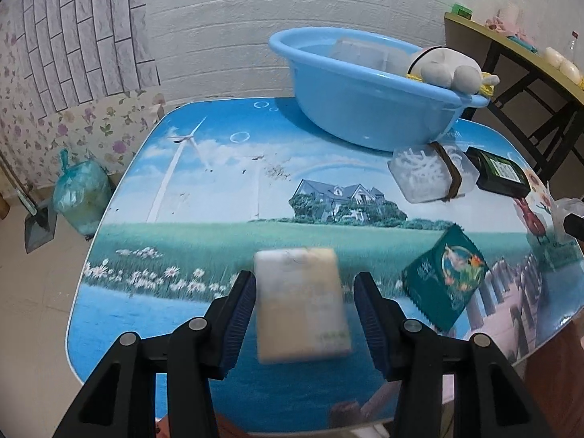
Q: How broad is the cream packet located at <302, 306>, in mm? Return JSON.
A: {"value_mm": 40}
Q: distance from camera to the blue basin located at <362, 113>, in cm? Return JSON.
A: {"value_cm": 19.9}
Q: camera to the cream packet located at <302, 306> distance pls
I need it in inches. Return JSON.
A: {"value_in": 4.0}
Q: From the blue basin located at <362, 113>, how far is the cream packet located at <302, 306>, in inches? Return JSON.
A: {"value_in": 6.6}
